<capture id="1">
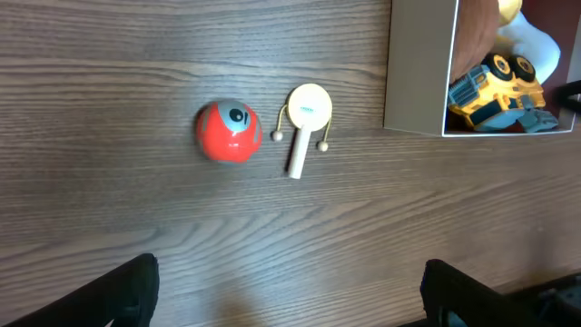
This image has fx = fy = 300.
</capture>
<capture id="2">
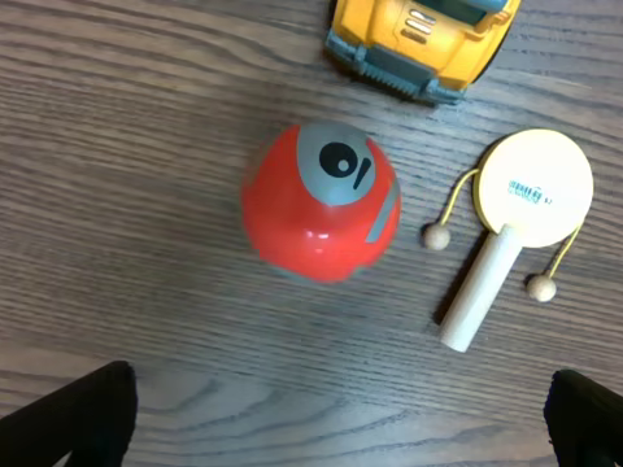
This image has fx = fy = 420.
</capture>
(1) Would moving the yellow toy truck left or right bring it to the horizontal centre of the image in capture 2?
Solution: left
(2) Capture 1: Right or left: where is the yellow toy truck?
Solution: right
